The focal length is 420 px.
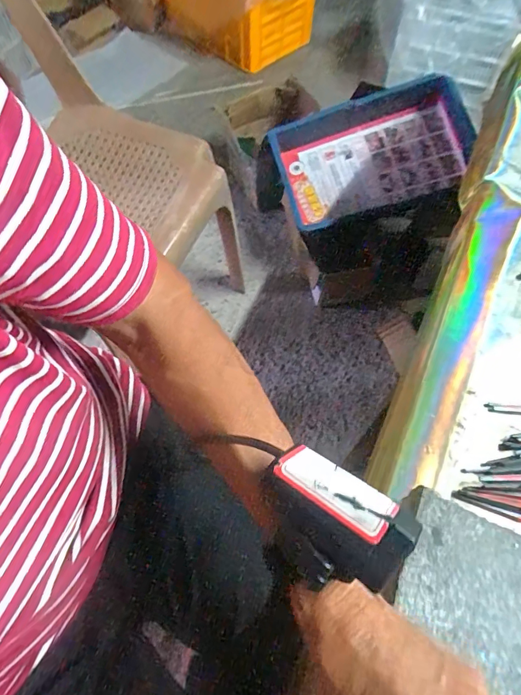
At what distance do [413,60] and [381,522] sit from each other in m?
1.433

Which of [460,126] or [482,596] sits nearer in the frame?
[482,596]

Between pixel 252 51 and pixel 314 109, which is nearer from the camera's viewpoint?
pixel 314 109

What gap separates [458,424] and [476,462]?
0.034 metres

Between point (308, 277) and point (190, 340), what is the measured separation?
0.800 metres

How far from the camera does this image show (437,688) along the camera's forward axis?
176mm

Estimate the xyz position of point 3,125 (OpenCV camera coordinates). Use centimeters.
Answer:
(-10.3, -8.9, 16.8)

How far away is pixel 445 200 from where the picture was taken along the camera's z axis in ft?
3.004

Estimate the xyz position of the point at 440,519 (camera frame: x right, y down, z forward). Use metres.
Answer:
(0.120, 0.114, 0.280)

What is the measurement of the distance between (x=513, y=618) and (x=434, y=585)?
0.152 ft

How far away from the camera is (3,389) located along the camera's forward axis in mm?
216

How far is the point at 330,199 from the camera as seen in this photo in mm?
986

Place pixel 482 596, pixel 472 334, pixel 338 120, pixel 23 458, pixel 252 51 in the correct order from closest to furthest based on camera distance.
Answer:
pixel 23 458, pixel 482 596, pixel 472 334, pixel 338 120, pixel 252 51

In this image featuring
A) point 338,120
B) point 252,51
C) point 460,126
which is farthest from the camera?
point 252,51

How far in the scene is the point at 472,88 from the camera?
4.342ft

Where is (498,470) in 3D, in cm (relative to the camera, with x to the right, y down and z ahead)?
(19.2, 10.0, 34.0)

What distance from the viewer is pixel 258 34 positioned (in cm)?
134.7

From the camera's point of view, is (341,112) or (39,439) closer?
(39,439)

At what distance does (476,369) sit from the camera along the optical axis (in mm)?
388

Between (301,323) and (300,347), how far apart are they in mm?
65

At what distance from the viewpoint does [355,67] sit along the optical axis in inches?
52.72

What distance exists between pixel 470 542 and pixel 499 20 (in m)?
1.385

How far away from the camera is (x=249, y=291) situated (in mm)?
1076
